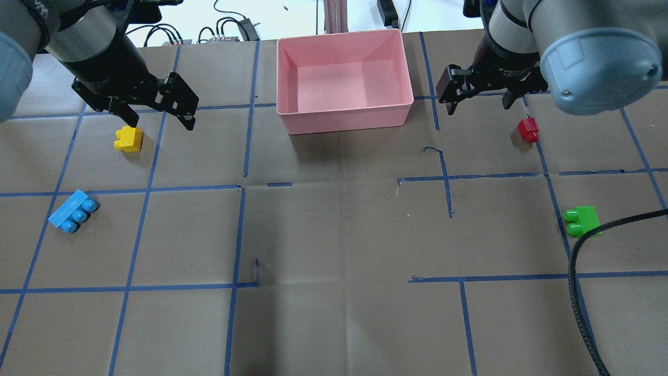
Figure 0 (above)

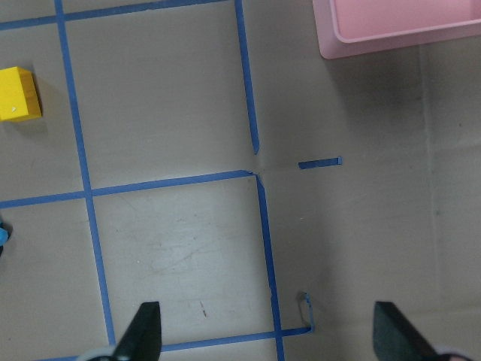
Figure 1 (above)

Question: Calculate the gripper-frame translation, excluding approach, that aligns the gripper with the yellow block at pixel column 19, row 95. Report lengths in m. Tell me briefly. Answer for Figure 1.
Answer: 0.299m left and 0.135m up, roughly.

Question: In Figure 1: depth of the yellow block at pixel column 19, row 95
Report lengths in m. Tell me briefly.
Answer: 0.444m from the camera.

